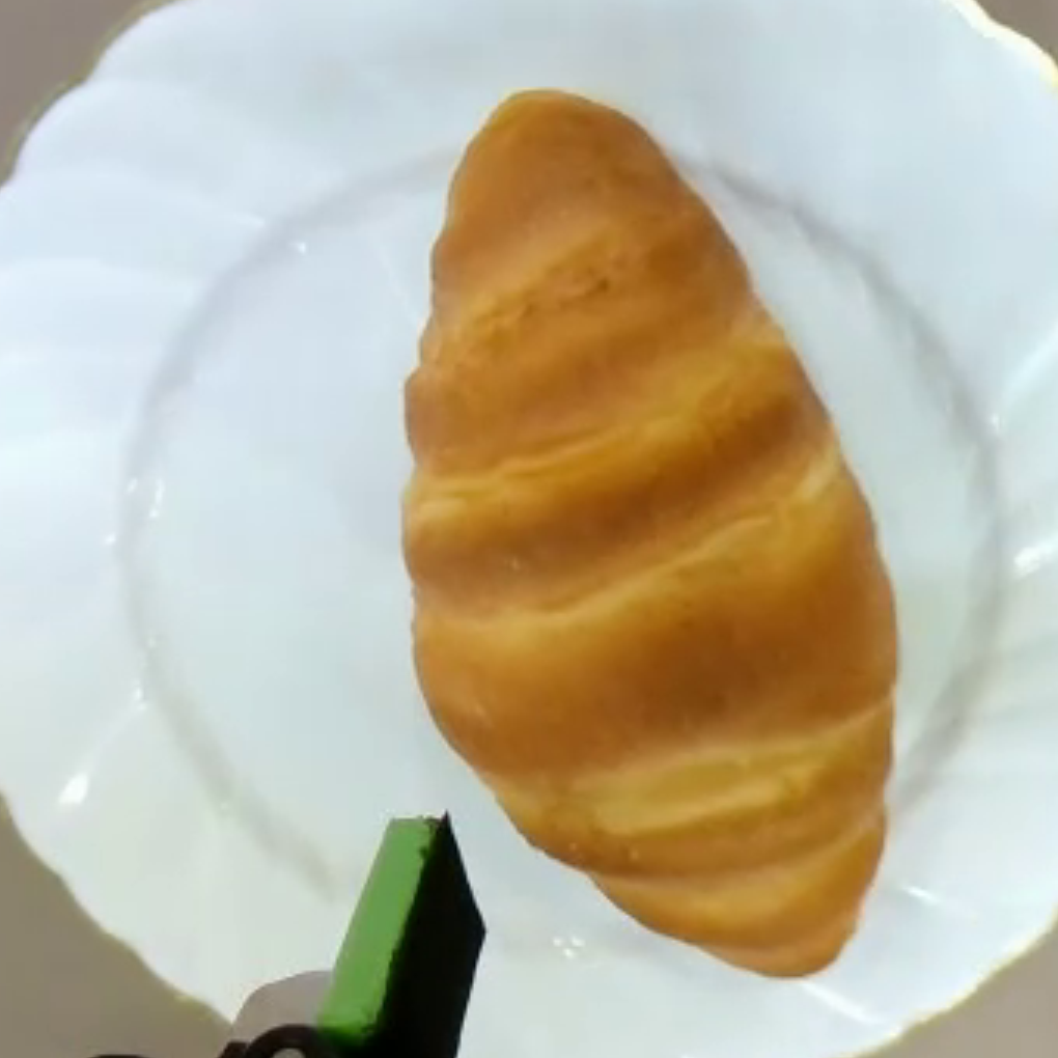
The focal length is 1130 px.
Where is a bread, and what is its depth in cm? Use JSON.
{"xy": [648, 533], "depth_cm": 13.7}
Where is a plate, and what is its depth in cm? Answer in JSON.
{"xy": [107, 362], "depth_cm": 15.5}
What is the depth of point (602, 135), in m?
0.139
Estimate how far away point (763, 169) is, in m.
0.154
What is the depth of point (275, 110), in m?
0.143
